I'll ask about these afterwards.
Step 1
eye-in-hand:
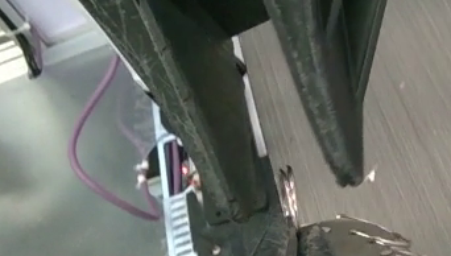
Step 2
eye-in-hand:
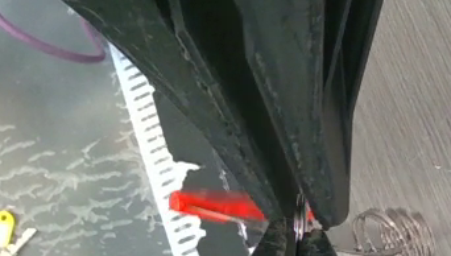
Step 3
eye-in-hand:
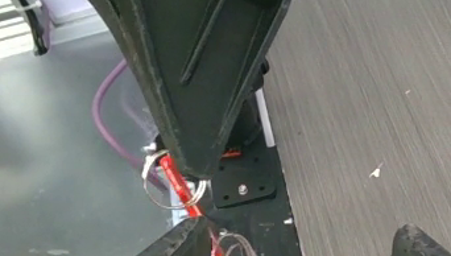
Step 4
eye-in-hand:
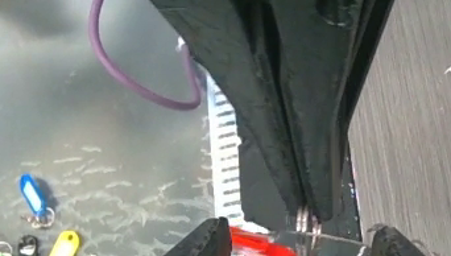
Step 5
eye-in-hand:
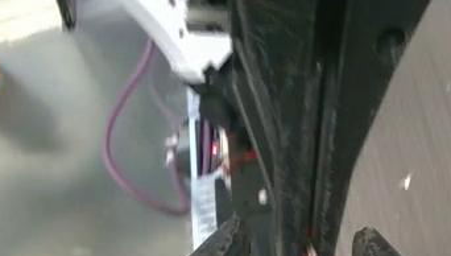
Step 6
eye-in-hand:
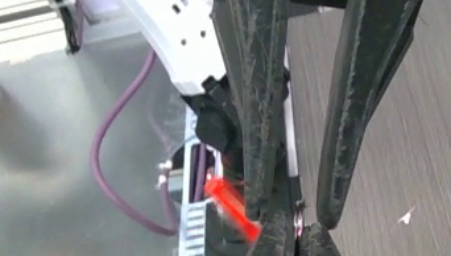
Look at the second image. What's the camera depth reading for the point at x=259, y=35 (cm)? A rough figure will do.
about 11 centimetres

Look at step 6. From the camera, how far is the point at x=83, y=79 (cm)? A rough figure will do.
about 79 centimetres

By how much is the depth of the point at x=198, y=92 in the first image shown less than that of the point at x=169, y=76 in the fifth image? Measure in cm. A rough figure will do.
56 centimetres

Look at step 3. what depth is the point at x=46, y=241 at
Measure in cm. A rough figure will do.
about 66 centimetres

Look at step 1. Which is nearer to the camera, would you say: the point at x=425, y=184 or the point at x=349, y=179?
the point at x=349, y=179

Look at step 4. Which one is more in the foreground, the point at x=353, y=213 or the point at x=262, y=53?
the point at x=262, y=53

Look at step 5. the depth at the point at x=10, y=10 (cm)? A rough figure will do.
about 90 centimetres

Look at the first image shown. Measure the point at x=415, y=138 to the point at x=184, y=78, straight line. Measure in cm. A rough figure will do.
about 47 centimetres

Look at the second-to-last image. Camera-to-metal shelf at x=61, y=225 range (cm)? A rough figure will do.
about 67 centimetres

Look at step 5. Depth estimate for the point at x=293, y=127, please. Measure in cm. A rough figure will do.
about 15 centimetres

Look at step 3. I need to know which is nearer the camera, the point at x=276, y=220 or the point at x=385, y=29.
the point at x=276, y=220

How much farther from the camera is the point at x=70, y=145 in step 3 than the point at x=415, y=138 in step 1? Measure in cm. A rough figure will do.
16 centimetres

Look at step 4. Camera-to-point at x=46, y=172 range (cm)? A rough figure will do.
about 61 centimetres

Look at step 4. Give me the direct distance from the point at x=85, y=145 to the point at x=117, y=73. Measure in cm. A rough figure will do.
about 8 centimetres

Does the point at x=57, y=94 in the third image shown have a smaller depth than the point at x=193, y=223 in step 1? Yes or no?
no

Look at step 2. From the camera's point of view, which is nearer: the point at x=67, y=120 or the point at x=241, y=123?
the point at x=241, y=123

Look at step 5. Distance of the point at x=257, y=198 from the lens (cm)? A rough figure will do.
about 59 centimetres

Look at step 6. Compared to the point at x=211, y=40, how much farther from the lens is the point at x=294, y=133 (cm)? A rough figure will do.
about 14 centimetres

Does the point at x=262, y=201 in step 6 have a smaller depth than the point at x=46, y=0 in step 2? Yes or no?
yes

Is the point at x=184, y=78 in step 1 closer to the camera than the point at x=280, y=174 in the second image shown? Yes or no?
no

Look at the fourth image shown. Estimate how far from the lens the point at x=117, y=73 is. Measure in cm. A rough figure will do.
about 61 centimetres

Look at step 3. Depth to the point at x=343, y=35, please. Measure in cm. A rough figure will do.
about 75 centimetres

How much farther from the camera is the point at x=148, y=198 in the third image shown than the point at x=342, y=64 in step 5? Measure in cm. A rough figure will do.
52 centimetres

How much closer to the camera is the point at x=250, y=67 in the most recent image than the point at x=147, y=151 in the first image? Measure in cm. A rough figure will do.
57 centimetres

